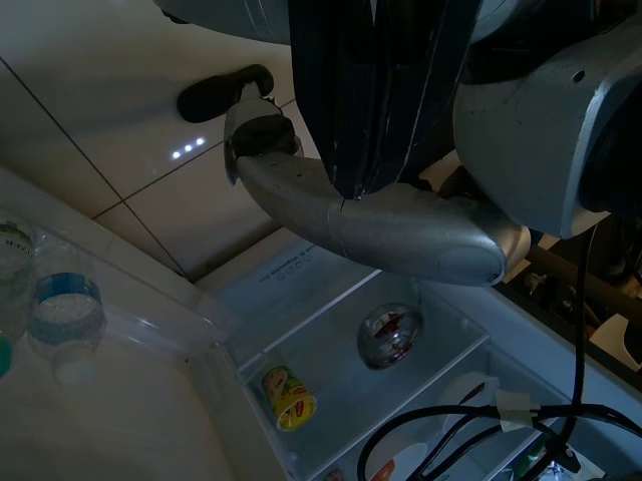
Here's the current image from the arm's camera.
[request] Please tell me the depth of the yellow container as seen from the camera.
[1] 3.180 metres
[2] 0.704 metres
[3] 1.497 metres
[4] 0.332 metres
[reply] 2
[request] Tell me if the yellow container is wider than 0.2 metres.
[1] Yes
[2] No
[reply] 2
[request] how big is the yellow container lengthwise
[1] 0.112 metres
[2] 0.037 metres
[3] 0.021 metres
[4] 0.064 metres
[reply] 1
